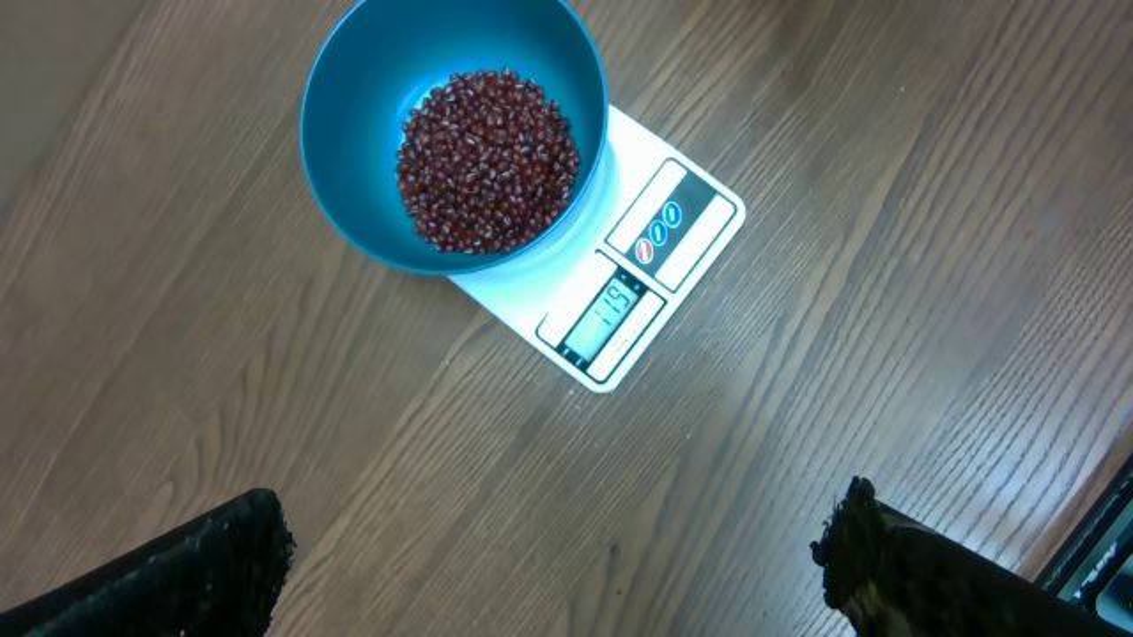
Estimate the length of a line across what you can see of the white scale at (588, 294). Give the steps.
Real size ≈ 15.1 cm
Edges: (528, 340), (677, 150)
Apparent size = √((677 - 528)² + (340 - 150)²) = 241 px
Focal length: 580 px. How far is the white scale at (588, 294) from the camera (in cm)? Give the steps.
Depth = focal length × real size / apparent size = 580 × 15.1 / 241 = 36.3 cm
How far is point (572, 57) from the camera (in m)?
0.316
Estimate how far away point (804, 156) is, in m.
0.367
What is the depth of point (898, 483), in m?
0.347
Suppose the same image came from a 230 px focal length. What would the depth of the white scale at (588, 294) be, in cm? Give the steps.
Depth = focal length × real size / apparent size = 230 × 15.1 / 241 = 14.4 cm
